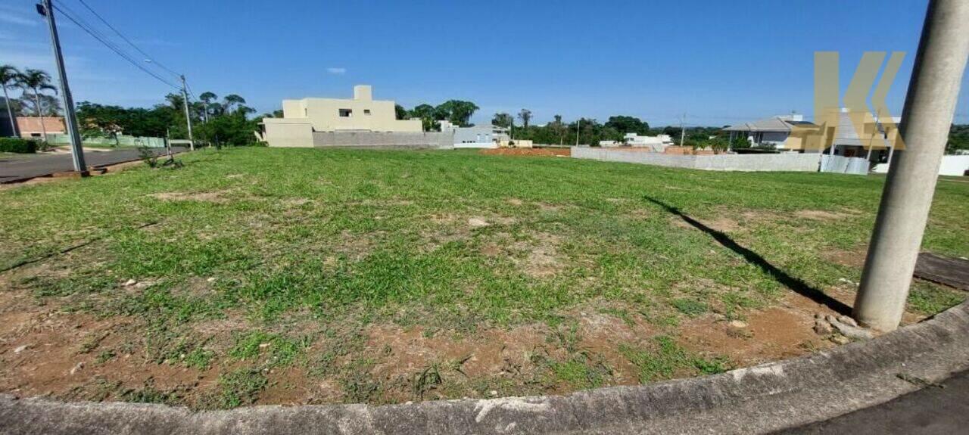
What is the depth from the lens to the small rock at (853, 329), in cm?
287.5
